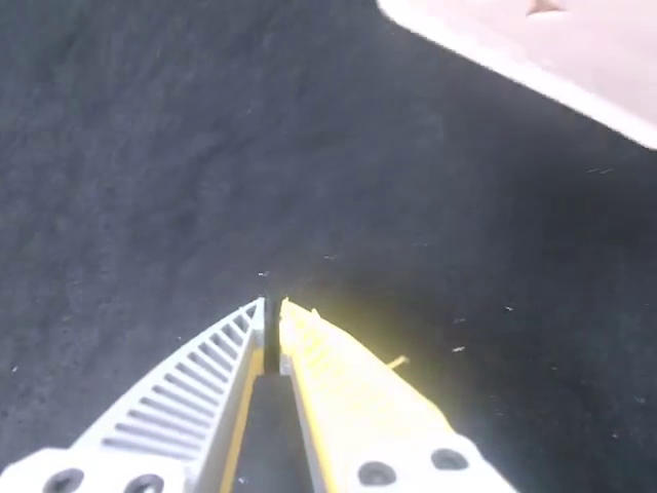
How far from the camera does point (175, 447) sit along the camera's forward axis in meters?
0.08

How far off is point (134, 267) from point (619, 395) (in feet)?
0.60

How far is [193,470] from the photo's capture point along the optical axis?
72mm

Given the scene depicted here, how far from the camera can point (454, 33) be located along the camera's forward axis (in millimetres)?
194

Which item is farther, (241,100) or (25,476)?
(241,100)

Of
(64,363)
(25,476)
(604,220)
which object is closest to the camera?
(25,476)

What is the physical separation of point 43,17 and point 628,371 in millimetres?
266

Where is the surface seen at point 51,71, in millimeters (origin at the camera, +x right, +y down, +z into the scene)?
(-104, -66, 184)

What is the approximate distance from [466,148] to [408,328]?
7.5cm

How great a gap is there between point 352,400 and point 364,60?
0.15 meters

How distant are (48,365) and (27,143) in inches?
3.27

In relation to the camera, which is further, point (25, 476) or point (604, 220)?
point (604, 220)

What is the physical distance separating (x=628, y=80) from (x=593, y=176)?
0.141 ft

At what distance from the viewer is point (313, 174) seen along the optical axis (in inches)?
7.14

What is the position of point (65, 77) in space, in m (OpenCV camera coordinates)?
(-0.099, -0.064, 0.184)

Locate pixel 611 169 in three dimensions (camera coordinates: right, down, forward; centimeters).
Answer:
(11.7, -2.8, 18.7)

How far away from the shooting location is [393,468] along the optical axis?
0.07 meters

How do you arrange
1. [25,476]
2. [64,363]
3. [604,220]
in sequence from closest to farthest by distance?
[25,476]
[64,363]
[604,220]

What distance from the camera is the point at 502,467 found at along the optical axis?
0.533ft

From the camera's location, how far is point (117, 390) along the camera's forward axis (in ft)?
0.54

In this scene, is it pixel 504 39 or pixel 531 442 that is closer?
pixel 531 442

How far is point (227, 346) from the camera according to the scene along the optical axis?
0.11 meters

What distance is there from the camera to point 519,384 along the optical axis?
0.17m
